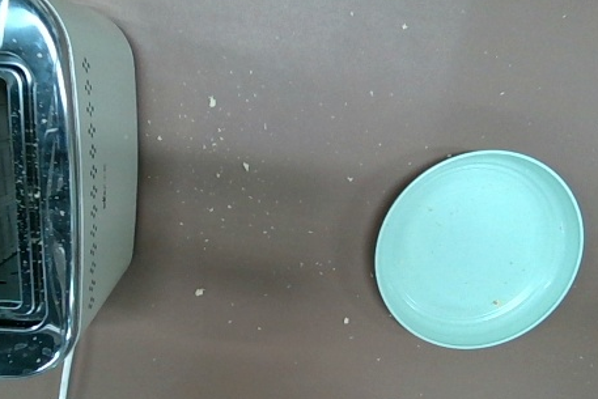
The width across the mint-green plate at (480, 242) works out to 20 centimeters.
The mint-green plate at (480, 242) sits 50 centimeters from the camera.
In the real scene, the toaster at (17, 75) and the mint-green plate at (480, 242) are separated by 42 centimeters, point to point.
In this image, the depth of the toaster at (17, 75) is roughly 27 centimeters.
